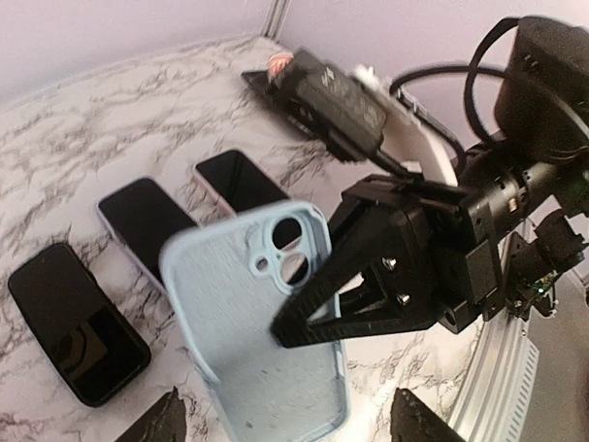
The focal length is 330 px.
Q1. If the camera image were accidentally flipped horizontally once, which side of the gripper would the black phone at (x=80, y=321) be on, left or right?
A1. right

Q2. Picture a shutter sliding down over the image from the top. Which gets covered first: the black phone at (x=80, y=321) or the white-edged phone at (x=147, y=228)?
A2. the white-edged phone

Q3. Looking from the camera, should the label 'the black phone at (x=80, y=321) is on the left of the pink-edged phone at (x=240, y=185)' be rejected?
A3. no

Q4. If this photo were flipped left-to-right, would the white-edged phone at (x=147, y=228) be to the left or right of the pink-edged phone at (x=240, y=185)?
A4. right

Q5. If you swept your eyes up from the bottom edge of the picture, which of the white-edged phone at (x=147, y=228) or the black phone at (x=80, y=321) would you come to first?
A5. the black phone

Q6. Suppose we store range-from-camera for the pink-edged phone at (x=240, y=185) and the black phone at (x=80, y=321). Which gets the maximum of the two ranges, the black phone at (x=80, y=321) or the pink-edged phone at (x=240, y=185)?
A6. the pink-edged phone

